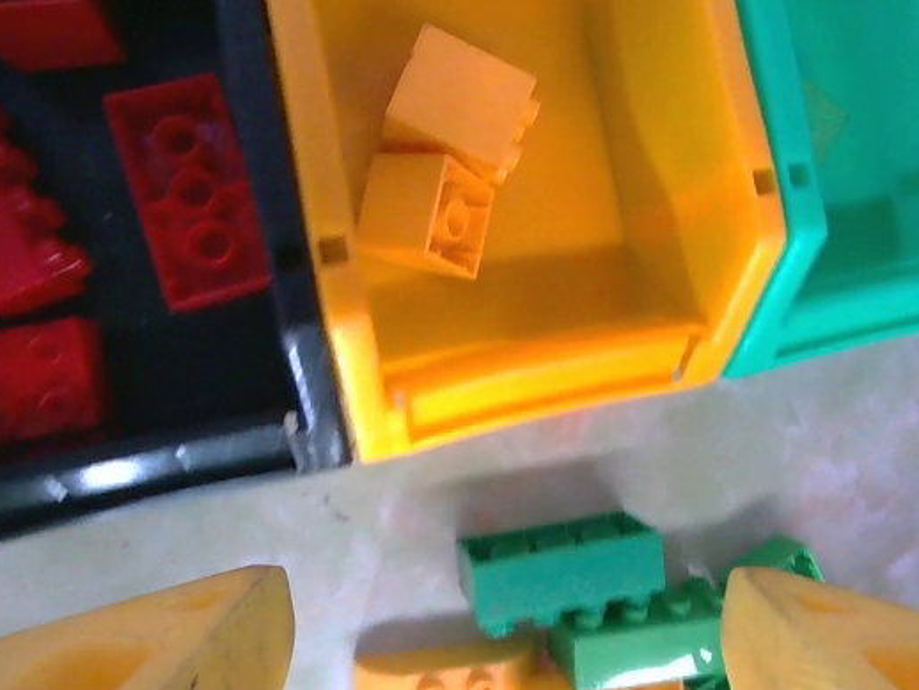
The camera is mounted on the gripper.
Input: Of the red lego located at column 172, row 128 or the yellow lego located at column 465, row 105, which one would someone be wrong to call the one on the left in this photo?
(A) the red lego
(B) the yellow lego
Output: B
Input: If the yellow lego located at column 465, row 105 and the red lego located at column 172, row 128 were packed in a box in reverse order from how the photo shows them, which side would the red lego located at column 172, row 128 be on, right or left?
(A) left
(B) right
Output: B
